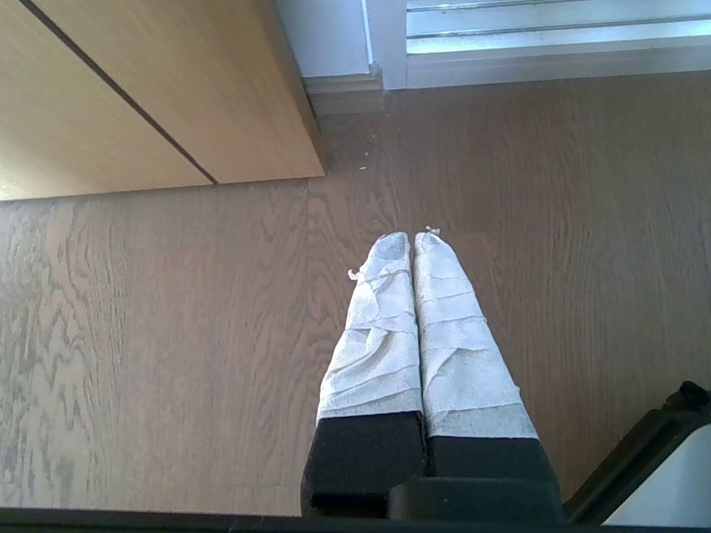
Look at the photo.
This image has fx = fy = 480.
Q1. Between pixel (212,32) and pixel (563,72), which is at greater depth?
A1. Comparing pixel (563,72) and pixel (212,32), the more distant object is pixel (563,72).

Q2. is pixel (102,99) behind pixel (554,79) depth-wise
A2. nope

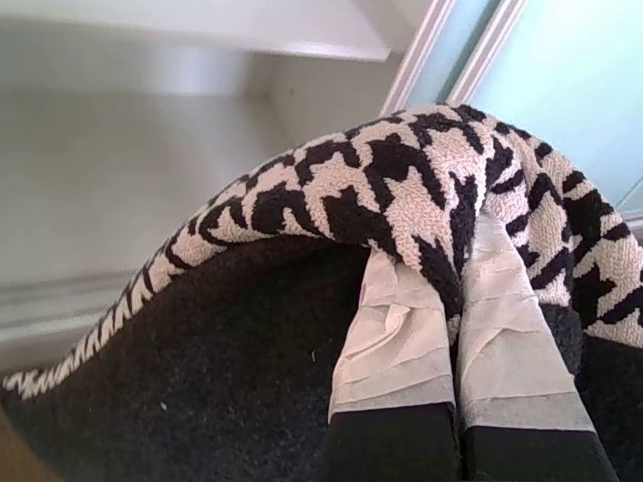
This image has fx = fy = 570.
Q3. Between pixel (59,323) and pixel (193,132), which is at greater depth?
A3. Comparing pixel (193,132) and pixel (59,323), the more distant object is pixel (193,132).

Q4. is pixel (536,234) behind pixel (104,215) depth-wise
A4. nope

